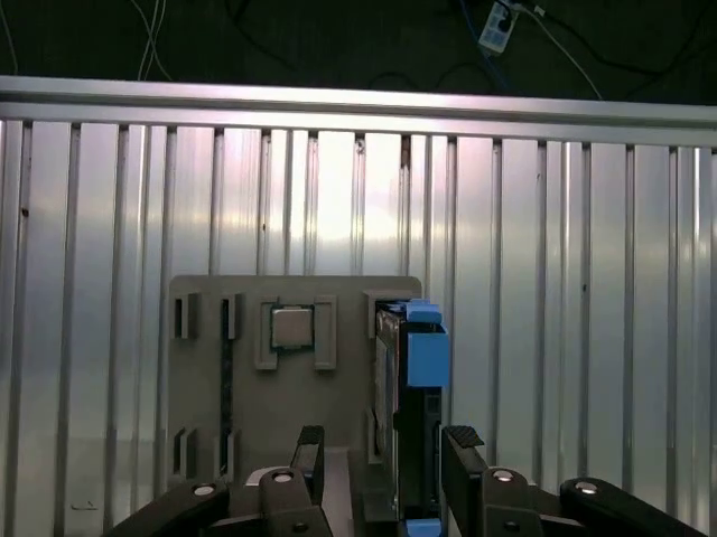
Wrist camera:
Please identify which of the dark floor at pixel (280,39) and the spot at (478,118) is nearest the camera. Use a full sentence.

Of the two, the dark floor at pixel (280,39) and the spot at (478,118), the one nearest the camera is the spot at (478,118).

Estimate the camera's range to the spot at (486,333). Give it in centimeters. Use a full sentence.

The distance between the lens and the spot at (486,333) is 38.1cm.

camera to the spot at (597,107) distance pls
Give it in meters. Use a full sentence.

Looking through the camera, the spot at (597,107) is about 0.388m away.

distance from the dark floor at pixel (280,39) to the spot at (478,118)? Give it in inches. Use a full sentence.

Going straight from the dark floor at pixel (280,39) to the spot at (478,118) covers 40.1in.

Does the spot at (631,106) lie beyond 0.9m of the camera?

No.

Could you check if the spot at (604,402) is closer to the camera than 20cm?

No.

